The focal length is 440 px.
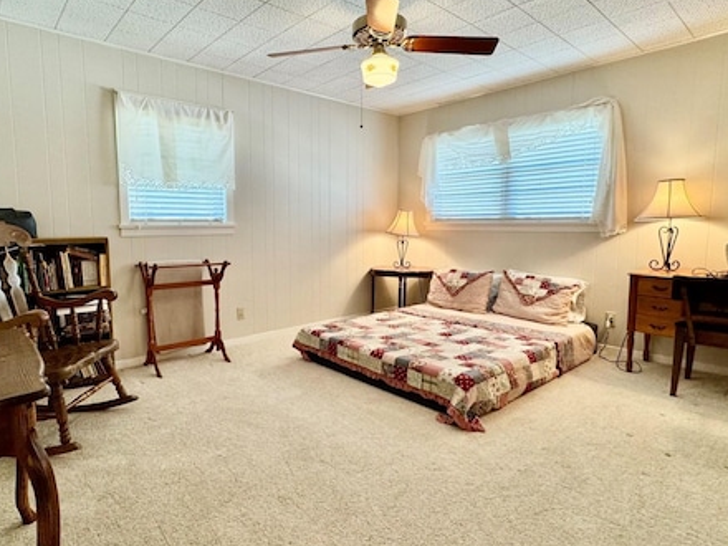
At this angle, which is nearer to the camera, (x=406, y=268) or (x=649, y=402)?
(x=649, y=402)

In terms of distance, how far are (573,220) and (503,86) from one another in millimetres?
1447

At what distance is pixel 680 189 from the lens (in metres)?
3.40

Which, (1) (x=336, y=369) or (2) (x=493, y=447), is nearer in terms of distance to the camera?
(2) (x=493, y=447)

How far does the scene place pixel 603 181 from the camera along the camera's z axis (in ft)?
12.6

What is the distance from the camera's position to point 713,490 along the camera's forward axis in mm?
1986

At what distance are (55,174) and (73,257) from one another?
623 millimetres

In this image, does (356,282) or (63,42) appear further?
(356,282)

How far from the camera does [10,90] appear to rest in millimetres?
2649

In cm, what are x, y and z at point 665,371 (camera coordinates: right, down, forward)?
(221, 73, 352)

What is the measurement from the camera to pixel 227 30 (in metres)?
2.92

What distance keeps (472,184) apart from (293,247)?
198 centimetres

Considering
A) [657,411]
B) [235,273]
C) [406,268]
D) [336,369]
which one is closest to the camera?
[657,411]

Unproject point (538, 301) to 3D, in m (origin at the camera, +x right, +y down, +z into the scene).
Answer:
(1.45, 0.24, 3.89)

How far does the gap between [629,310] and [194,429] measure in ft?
10.2

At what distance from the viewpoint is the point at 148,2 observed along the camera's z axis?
2.50 m

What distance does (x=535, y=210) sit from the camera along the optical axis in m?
4.30

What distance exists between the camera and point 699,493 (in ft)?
6.42

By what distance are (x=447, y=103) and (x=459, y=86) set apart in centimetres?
57

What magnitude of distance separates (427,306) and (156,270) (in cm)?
257

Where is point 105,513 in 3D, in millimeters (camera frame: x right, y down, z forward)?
(-1011, 934, 1606)

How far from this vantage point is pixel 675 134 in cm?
360

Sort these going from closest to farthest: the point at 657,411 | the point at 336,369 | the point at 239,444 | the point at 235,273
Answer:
the point at 239,444
the point at 657,411
the point at 336,369
the point at 235,273
